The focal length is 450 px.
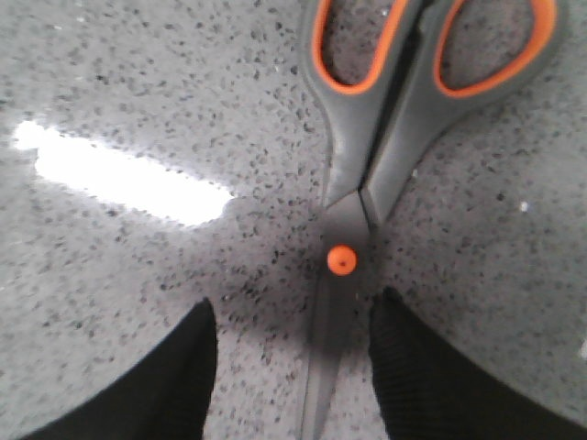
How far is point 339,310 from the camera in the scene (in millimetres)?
161

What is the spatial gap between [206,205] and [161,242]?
0.021 m

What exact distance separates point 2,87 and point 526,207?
0.184 m

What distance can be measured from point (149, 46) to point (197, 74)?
18 millimetres

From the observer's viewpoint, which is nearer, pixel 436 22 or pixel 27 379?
pixel 436 22

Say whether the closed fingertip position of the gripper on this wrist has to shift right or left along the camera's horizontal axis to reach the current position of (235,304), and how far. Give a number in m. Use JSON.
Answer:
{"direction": "left", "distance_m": 0.023}

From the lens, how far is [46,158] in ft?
0.504

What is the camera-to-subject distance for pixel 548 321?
6.56 inches

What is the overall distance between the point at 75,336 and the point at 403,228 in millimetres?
124

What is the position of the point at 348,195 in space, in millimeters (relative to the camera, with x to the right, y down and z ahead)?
(18, -5, 153)

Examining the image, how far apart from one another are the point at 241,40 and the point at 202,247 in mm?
71

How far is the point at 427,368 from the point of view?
0.261 feet

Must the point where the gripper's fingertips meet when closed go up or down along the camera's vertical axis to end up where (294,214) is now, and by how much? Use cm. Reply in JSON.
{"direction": "up", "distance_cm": 3.0}

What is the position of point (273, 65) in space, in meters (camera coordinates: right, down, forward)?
(-0.008, -0.049, 0.151)

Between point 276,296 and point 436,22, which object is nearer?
point 436,22

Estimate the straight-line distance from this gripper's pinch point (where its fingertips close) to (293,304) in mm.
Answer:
45

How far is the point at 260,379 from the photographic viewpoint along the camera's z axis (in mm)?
166

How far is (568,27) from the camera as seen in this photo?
151 mm

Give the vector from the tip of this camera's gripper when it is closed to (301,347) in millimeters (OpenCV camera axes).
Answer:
(1, 19, 48)

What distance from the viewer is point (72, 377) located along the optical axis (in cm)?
16.4

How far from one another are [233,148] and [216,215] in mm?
24

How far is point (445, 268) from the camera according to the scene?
16.4 centimetres

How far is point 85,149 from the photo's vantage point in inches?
6.04

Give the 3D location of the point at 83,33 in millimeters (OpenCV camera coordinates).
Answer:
(-70, -58, 149)

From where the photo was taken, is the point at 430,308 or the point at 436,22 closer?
the point at 436,22
